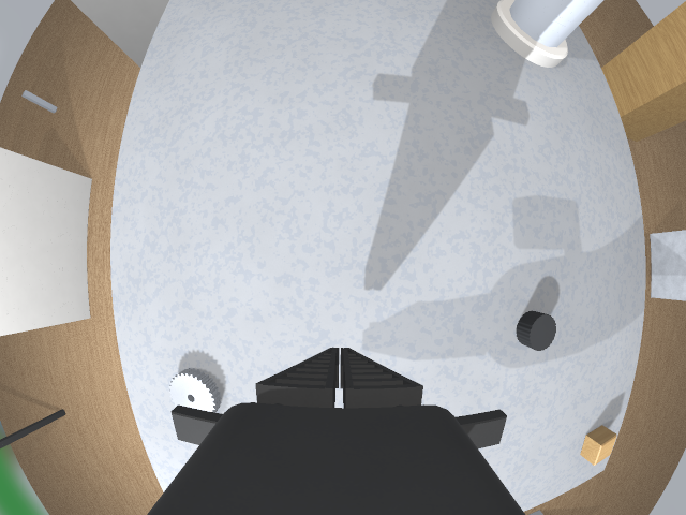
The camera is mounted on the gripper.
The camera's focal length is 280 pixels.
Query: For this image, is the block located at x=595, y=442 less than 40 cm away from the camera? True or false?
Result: true
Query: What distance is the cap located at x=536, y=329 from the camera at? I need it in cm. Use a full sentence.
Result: From the viewpoint of this photo, the cap located at x=536, y=329 is 16.1 cm away.
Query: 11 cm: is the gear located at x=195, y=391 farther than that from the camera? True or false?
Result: true
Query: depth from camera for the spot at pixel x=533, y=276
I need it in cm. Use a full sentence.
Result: Relative to the camera, the spot at pixel x=533, y=276 sits at a depth of 18.1 cm.
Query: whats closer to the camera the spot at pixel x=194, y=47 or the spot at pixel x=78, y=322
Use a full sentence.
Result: Of the spot at pixel x=194, y=47 and the spot at pixel x=78, y=322, the shallower in depth is the spot at pixel x=194, y=47.
